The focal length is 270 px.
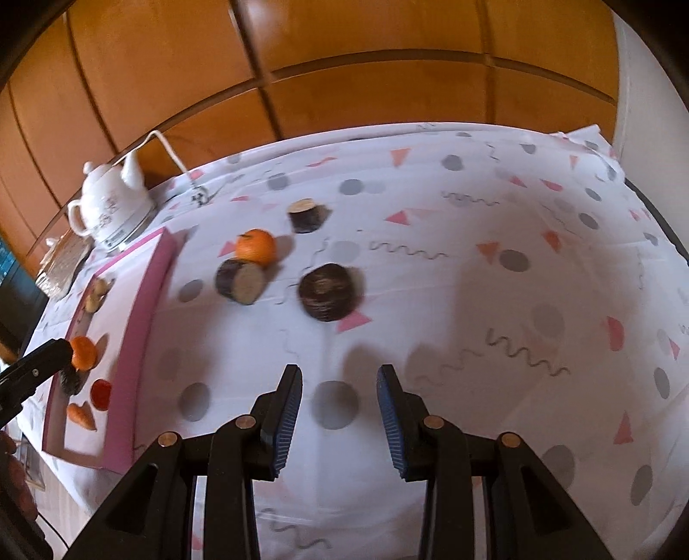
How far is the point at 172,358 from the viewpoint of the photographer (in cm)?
19.2

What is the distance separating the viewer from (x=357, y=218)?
0.870 feet

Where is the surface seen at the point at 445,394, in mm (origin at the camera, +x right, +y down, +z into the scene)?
(64, 56, 143)

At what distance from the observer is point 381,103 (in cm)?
35.0

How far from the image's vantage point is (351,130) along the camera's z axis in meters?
0.384

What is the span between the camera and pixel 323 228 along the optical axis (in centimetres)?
26.6

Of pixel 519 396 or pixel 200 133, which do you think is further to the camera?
pixel 200 133

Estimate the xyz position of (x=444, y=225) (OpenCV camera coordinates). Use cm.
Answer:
(10.2, -7.2, 23.5)

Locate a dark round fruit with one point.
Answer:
(330, 291)

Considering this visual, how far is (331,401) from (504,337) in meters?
0.123

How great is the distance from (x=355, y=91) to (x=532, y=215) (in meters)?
0.332

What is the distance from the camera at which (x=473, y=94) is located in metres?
0.309

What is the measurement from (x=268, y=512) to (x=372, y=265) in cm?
19.8

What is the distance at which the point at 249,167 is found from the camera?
0.413 metres

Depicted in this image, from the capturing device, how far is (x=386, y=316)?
0.610 ft

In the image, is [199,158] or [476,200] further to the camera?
[199,158]

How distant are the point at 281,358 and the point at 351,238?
0.131 m

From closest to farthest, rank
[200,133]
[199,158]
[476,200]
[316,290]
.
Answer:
[316,290], [476,200], [200,133], [199,158]
